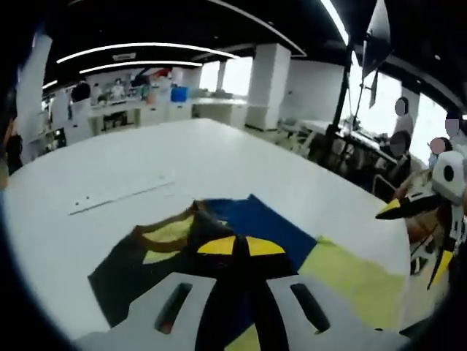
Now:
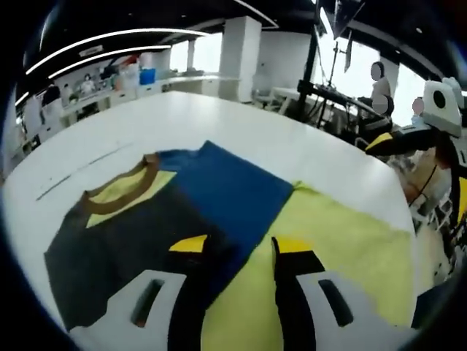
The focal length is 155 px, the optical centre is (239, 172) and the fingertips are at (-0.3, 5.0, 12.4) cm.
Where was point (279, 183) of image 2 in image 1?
[305, 237]
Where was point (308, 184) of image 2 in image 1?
[328, 238]
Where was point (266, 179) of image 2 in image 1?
[295, 232]
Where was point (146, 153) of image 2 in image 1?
[195, 198]
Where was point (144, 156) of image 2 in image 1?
[194, 201]
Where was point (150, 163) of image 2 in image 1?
[200, 210]
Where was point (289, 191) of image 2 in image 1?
[313, 244]
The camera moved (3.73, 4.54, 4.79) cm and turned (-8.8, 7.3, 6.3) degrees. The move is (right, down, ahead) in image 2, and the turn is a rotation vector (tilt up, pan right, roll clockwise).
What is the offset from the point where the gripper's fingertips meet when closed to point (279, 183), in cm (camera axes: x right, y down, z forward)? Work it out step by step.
Match in image 1: (305, 237)
Lens distortion: too large to triangulate
Depth ≈ 18.9 cm
Right of the camera = (x - centre x) × depth / focal length = (279 - 239) × 18.9 / 155 = 4.9 cm
Down from the camera = (y - centre y) × depth / focal length = (183 - 172) × 18.9 / 155 = 1.3 cm
From the fingertips = (right, down, depth) - fingertips = (4.9, 1.3, 18.9) - (-0.3, 5.0, 12.4) = (5.2, -3.7, 6.5) cm
Would closing now pinch that exact spot? no
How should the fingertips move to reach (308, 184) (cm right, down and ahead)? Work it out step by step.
Match in image 1: (328, 238)
Lens distortion: too large to triangulate
Depth ≈ 20.9 cm
Right of the camera ≈ 9.9 cm
Down from the camera ≈ 1.8 cm
From the fingertips = (right, down, depth) - fingertips = (9.9, 1.8, 20.9) - (-0.3, 5.0, 12.4) = (10.2, -3.2, 8.5) cm
Would closing now pinch that exact spot? no
